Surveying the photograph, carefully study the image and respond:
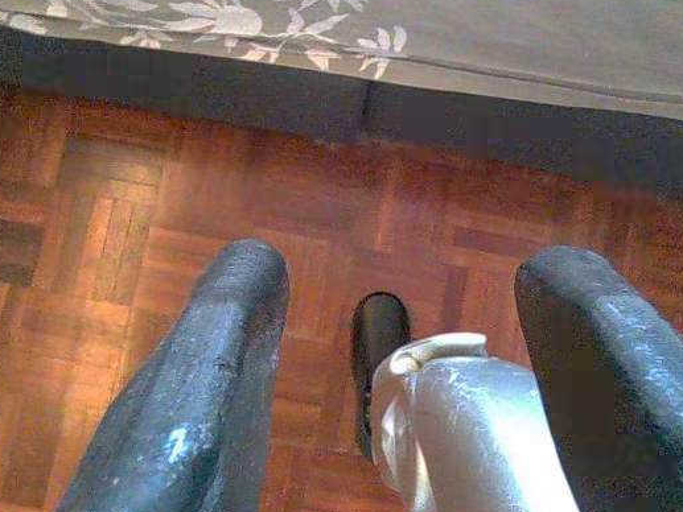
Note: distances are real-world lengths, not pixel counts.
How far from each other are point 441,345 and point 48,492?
22.36 inches

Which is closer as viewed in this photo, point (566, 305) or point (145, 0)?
point (566, 305)

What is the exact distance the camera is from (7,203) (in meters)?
0.68

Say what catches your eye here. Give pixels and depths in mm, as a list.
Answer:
- floor (98,231): 684 mm

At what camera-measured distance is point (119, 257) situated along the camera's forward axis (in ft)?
2.24

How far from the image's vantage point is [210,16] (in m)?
0.41

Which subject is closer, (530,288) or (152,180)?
(530,288)

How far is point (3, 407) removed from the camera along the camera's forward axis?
675 mm

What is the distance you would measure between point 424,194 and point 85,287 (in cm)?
44.7

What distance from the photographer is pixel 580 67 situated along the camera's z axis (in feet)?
1.26

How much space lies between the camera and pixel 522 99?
0.45 metres

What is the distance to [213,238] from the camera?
2.252 feet

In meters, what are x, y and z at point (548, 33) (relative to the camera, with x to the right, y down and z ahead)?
(0.140, -0.151, 0.350)

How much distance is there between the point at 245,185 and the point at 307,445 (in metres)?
0.34

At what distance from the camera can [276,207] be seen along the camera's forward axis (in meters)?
0.69

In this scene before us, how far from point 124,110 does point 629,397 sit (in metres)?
0.73

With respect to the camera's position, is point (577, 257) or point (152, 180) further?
point (152, 180)

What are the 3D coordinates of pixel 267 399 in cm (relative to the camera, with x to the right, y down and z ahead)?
(-1.2, 2.2, 8.3)
